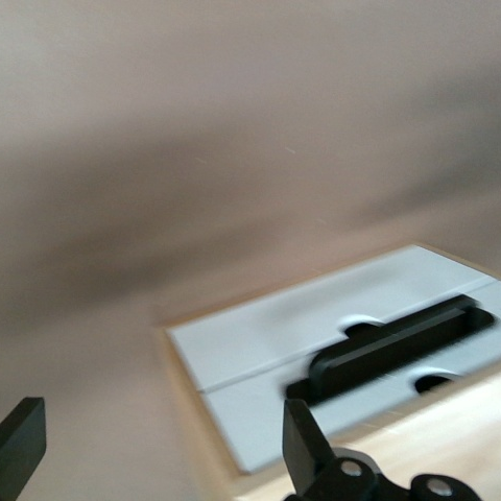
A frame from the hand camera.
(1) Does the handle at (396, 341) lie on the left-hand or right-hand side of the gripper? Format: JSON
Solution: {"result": "right"}
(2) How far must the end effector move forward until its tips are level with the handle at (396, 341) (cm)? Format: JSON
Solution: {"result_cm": 15.7}
